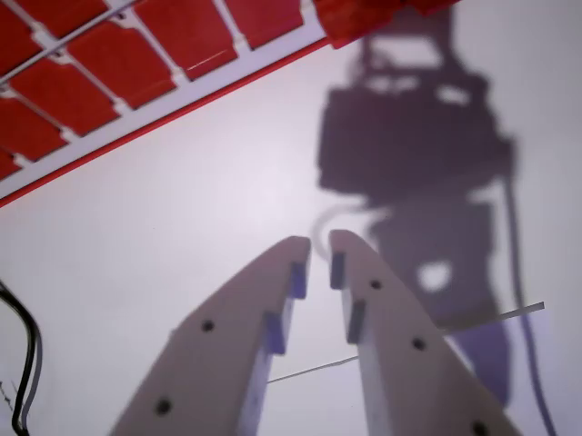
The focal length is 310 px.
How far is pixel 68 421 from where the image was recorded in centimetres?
23.1

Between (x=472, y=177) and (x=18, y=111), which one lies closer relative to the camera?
(x=18, y=111)

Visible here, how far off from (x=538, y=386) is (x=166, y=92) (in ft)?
0.83

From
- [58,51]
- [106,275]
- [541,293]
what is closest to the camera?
[58,51]

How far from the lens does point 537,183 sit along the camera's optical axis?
0.16 m

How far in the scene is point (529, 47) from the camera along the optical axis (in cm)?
14.4

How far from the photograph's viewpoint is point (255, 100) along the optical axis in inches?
6.30

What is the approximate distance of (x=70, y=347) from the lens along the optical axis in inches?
8.41

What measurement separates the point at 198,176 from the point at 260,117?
1.87 inches

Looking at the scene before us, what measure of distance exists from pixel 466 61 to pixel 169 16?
131 mm

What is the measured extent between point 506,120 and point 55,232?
0.26m

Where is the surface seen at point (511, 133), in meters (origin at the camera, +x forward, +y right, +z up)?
(0.154, 0.107, 0.036)

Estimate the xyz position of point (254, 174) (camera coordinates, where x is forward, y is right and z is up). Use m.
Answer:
(0.171, -0.021, 0.017)

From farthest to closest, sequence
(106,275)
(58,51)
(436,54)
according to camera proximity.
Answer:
(106,275), (436,54), (58,51)

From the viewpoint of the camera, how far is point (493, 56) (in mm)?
146

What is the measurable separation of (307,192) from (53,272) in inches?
6.65

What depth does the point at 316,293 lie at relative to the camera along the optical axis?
183 mm

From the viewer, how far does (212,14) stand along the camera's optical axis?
0.403 feet

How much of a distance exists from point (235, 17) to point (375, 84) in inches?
2.77

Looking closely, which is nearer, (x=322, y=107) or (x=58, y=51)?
(x=58, y=51)

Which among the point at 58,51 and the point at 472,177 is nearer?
the point at 58,51

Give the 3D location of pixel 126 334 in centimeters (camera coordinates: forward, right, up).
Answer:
(20.6, -10.7, -8.4)

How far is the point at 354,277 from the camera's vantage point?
0.256 feet
